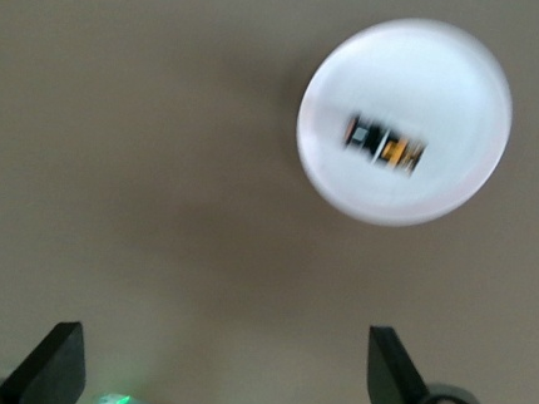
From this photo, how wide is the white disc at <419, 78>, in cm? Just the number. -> 18.6
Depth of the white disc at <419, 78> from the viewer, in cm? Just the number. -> 43.0
